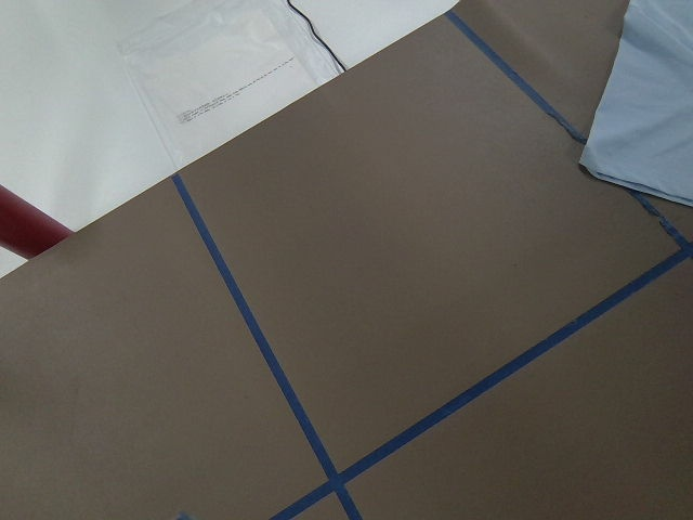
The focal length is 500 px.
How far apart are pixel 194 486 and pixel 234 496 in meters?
0.04

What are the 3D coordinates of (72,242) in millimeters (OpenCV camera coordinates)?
(-330, -25, 604)

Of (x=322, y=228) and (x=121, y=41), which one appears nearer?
(x=322, y=228)

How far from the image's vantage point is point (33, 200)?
2.522 ft

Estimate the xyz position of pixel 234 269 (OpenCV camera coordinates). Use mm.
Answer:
(-124, 7, 557)

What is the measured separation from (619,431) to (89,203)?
2.411 ft

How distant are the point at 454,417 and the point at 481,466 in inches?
1.83

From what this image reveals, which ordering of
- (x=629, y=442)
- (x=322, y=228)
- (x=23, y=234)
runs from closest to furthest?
(x=629, y=442) → (x=322, y=228) → (x=23, y=234)

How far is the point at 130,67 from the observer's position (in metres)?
0.83

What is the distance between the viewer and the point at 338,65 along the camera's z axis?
2.533 ft

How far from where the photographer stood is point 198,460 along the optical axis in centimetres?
48.8

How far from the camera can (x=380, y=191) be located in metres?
0.56

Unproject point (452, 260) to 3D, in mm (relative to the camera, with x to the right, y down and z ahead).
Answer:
(108, -3, 520)

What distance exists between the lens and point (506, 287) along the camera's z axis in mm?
501

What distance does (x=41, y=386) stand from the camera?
1.779 feet

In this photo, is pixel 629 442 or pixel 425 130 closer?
pixel 629 442

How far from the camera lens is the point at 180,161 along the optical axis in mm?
751

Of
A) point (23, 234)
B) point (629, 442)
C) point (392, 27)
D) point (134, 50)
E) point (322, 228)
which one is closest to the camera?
point (629, 442)

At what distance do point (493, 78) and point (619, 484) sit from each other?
44.3 cm

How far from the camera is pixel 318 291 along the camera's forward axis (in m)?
0.53

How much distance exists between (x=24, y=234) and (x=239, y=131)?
318mm

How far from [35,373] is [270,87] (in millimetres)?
505

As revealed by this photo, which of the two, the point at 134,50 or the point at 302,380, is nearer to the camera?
the point at 302,380
